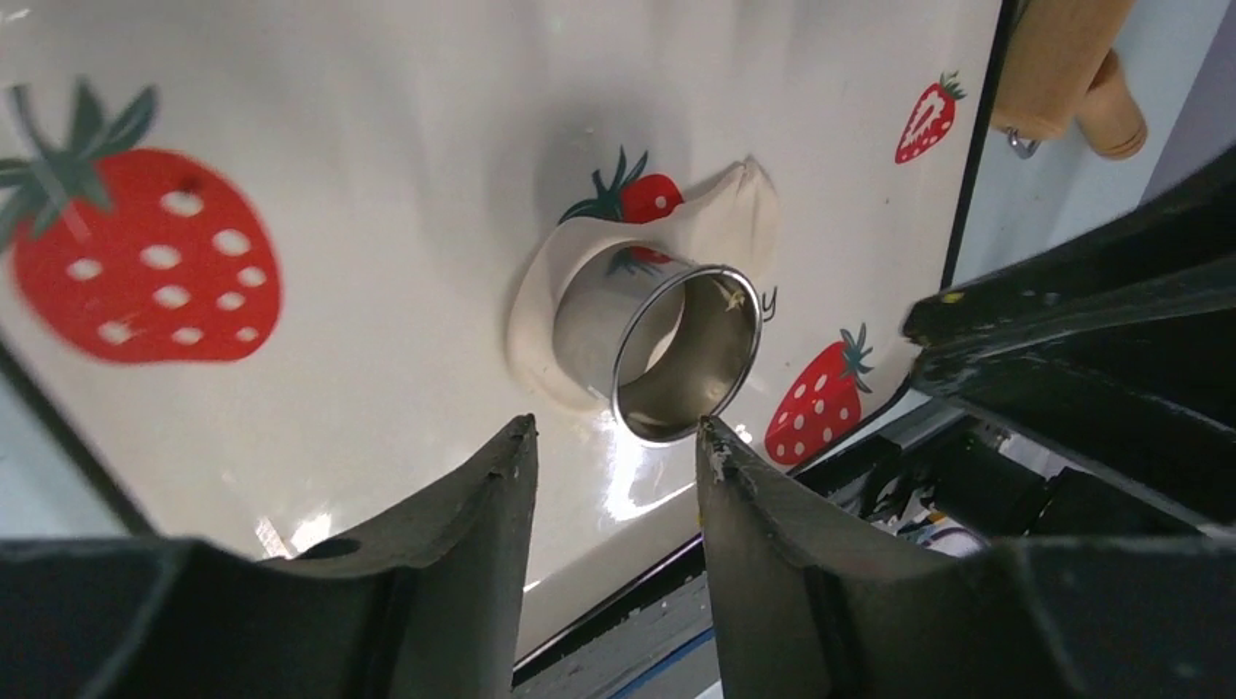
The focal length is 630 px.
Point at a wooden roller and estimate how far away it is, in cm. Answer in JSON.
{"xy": [1066, 29], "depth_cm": 28.0}
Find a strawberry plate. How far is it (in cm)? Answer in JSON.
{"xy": [298, 171], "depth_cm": 14.4}
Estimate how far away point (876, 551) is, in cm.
6.8
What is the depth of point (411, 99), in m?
0.15
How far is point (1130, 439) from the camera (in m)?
0.16
